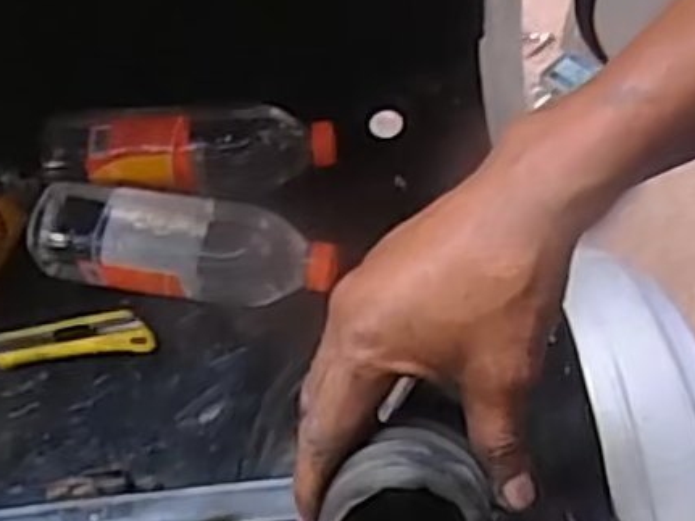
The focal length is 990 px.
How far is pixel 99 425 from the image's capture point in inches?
31.25

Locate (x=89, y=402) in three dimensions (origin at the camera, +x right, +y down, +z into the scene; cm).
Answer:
(-20.4, 11.3, 80.5)

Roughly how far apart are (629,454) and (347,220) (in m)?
0.378

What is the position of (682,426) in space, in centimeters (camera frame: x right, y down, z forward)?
(19.4, 9.6, 55.6)

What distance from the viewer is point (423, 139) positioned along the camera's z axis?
0.918m

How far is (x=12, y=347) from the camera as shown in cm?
82.0

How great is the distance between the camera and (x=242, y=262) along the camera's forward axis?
81.1 centimetres

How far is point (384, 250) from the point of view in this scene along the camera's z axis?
1.301 feet

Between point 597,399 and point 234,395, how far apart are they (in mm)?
331

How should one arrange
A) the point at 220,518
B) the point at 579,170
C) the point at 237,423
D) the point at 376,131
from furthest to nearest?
the point at 376,131 > the point at 237,423 > the point at 220,518 > the point at 579,170

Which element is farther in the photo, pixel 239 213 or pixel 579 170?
pixel 239 213

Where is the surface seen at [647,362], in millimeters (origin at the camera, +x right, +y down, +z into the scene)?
(184, 63, 594)

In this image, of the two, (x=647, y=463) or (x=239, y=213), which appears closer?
(x=647, y=463)

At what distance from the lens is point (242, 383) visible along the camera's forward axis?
808mm

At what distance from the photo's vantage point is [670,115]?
377mm

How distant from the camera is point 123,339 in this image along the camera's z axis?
2.678 feet

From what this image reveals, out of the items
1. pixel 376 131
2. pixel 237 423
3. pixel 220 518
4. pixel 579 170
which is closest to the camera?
pixel 579 170

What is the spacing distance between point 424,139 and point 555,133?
0.538m

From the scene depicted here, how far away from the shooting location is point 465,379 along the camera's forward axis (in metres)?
0.387

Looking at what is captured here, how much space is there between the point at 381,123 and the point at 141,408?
342 mm

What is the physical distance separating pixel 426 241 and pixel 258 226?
1.419ft

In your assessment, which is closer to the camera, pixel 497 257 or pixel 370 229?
pixel 497 257

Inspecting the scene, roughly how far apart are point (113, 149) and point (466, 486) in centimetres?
57.3
